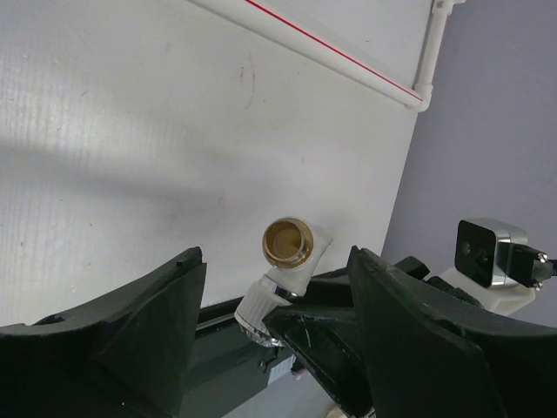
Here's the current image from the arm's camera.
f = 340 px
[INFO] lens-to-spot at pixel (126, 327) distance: 76 mm
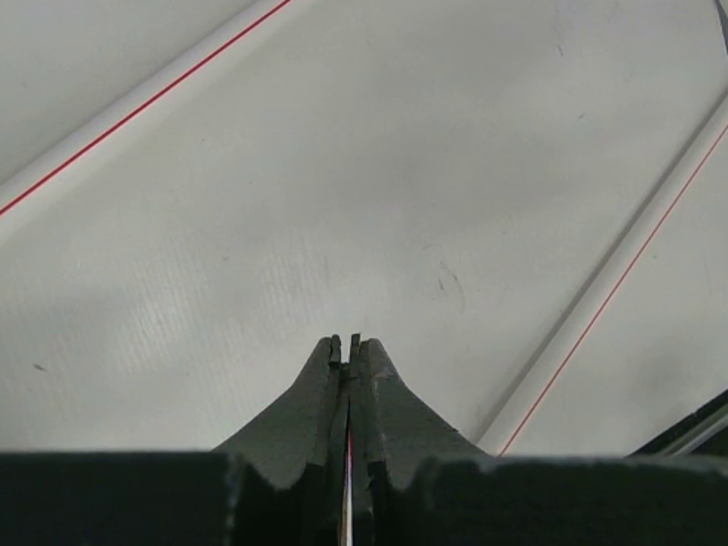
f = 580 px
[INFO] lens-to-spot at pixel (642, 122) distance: 617 mm
